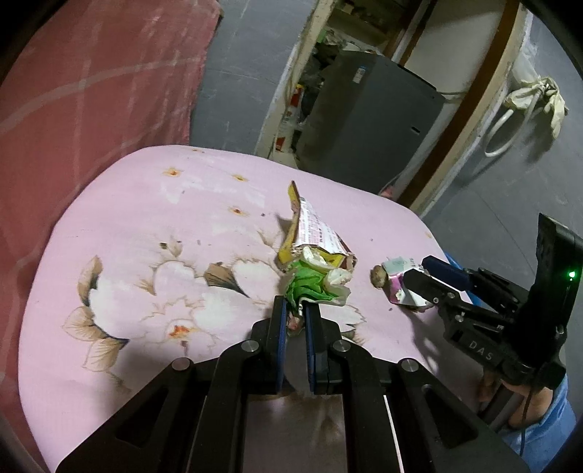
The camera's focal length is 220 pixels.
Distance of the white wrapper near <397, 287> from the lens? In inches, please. 7.0
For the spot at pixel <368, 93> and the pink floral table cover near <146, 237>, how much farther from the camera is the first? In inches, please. 25.9
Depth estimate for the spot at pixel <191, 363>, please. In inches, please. 2.6
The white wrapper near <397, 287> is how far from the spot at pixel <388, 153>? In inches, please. 43.4
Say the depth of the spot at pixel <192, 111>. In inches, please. 19.2
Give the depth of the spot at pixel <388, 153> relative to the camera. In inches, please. 41.3
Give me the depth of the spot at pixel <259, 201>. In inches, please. 8.1
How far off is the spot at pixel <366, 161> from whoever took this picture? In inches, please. 42.3
